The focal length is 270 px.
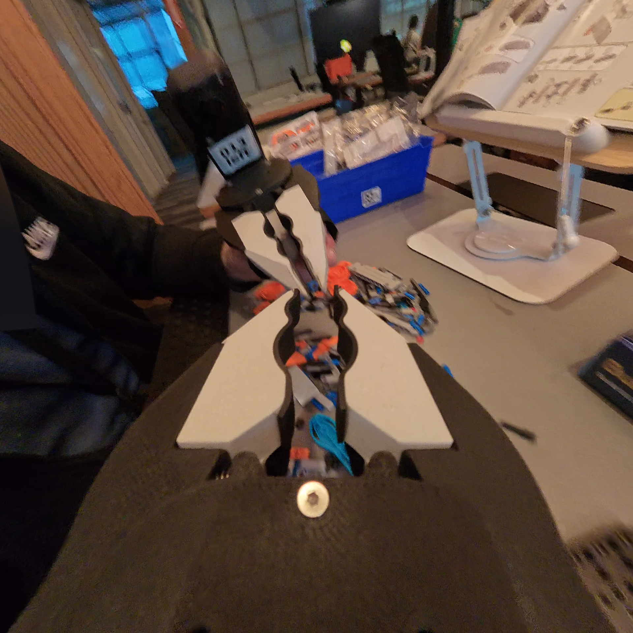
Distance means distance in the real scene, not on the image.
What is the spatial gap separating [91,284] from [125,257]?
79 mm

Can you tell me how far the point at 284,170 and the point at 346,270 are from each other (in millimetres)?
213

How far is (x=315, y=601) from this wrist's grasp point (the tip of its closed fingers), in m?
0.127

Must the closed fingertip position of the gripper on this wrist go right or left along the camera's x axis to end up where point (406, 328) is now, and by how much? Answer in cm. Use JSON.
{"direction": "right", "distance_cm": 10.8}

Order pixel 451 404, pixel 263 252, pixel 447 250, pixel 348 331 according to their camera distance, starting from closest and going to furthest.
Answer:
pixel 451 404 < pixel 348 331 < pixel 263 252 < pixel 447 250

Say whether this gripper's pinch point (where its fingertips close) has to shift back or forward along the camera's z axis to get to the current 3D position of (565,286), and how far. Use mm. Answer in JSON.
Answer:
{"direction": "forward", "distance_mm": 165}

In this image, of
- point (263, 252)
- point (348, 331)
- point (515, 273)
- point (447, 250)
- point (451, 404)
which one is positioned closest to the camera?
point (451, 404)

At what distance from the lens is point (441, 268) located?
396 mm

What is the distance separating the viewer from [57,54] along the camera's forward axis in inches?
113.39

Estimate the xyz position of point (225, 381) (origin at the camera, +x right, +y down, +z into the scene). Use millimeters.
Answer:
(-27, 19, 78)

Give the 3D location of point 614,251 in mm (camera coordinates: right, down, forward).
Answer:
(380, -83, 340)

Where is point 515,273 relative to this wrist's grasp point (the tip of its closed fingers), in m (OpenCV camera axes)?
(0.262, -0.041, 0.197)

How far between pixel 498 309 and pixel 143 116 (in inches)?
254.09

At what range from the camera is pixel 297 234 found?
0.188 m

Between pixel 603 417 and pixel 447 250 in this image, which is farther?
pixel 447 250

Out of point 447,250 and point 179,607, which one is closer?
point 179,607

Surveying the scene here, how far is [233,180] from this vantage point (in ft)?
0.801

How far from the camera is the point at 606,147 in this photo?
0.685 feet

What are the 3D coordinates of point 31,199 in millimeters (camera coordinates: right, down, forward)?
(-346, -142, 323)

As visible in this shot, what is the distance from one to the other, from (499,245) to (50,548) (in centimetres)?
57.5

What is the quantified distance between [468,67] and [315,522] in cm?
44.4

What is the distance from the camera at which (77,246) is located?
0.363 m

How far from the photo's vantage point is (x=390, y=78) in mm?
2224

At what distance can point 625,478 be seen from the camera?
0.623 ft

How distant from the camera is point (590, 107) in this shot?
0.215 meters

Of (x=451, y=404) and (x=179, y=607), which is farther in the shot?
(x=451, y=404)

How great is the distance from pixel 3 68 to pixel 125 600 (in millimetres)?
794
